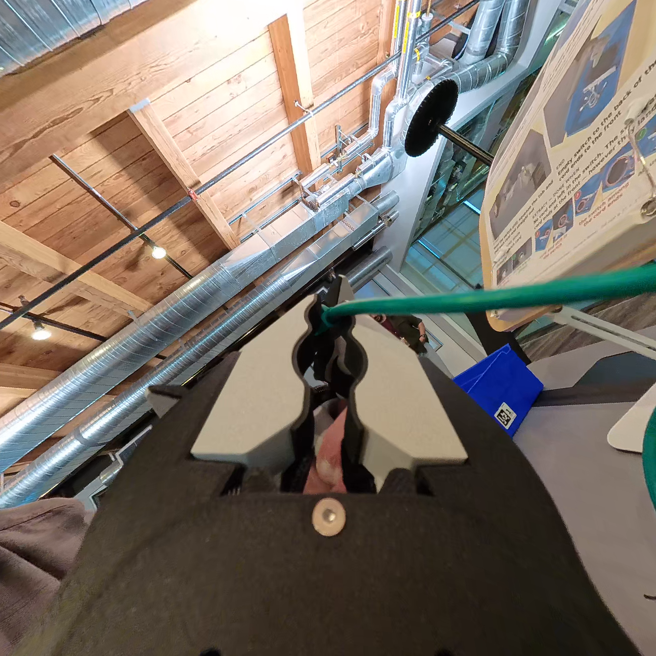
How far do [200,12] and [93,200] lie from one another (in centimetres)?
157.1

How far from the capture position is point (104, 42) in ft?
4.32

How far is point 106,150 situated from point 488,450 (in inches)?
113.65

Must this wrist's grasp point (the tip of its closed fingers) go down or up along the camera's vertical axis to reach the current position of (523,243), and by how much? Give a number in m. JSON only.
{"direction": "up", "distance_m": 0.086}

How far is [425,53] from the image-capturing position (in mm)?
2766

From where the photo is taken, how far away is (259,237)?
3101 mm

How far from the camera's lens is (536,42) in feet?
9.41

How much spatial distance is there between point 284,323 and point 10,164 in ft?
7.05

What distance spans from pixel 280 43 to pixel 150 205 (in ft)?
5.57

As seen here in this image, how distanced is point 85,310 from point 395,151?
12.463ft

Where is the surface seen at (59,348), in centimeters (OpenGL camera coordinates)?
(-287.9, -21.8, -294.8)

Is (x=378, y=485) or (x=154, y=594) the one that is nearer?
(x=154, y=594)

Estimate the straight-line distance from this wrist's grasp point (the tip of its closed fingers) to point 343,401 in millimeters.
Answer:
104

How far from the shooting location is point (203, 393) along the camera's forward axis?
0.08 m

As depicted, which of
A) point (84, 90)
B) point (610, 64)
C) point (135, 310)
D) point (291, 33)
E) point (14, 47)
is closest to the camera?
point (610, 64)

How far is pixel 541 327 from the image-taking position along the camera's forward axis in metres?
4.21

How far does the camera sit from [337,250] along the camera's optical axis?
395.4 cm

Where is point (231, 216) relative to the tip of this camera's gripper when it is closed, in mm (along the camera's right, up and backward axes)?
(-1119, 1274, -3036)

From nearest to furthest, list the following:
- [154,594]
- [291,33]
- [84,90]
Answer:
[154,594] → [84,90] → [291,33]

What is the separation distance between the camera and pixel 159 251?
101.96 inches

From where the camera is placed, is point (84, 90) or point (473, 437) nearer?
point (473, 437)

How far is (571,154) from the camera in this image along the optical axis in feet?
0.84

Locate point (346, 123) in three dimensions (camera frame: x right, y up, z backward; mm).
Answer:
(224, 2456, -3306)

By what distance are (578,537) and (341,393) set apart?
0.25 meters

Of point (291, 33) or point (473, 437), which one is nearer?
point (473, 437)

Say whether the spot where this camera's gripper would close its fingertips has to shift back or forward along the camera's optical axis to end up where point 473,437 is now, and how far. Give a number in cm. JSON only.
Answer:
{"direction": "back", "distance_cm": 8.4}

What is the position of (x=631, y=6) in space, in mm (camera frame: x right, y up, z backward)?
(223, 236, -202)
